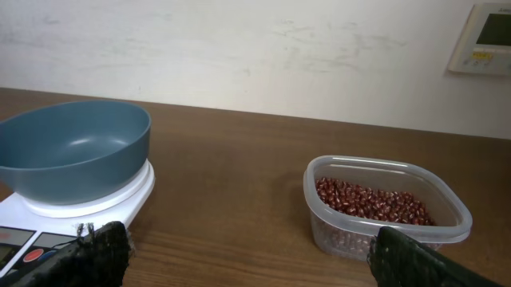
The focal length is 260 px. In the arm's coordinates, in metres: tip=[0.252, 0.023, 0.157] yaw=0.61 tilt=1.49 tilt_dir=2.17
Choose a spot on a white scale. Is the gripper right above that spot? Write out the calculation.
White scale: at (37, 224)
Spot straight below the gripper: below the image
Error right in the image ≈ -0.224 m
Error up in the image ≈ 0.130 m
Image right, in the arm's axes = (cos(yaw), sin(yaw)) = (cos(0.61), sin(0.61)) = (0.820, 0.573)
Image up, in the arm's axes = (-sin(yaw), cos(yaw)) = (-0.573, 0.820)
Move = error right × image right + error up × image up = -0.224 × (0.820, 0.573) + 0.130 × (-0.573, 0.820) = (-0.258, -0.022) m
Target = tip + move = (0.252, 0.023) + (-0.258, -0.022) = (-0.006, 0.001) m
Length of the move = √((-0.258)² + (-0.022)²) = 0.259 m
Lined up (within 0.02 m)? 0.259 ≥ 0.02, so no
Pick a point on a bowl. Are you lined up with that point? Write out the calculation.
Bowl: at (75, 143)
Spot straight below the gripper: below the image
Error right in the image ≈ -0.248 m
Error up in the image ≈ 0.250 m
Image right, in the arm's axes = (cos(yaw), sin(yaw)) = (cos(0.61), sin(0.61)) = (0.820, 0.573)
Image up, in the arm's axes = (-sin(yaw), cos(yaw)) = (-0.573, 0.820)
Move = error right × image right + error up × image up = -0.248 × (0.820, 0.573) + 0.250 × (-0.573, 0.820) = (-0.347, 0.063) m
Target = tip + move = (0.252, 0.023) + (-0.347, 0.063) = (-0.095, 0.086) m
Length of the move = √((-0.347)² + 0.063²) = 0.353 m
Lined up (within 0.02 m)? 0.353 ≥ 0.02, so no
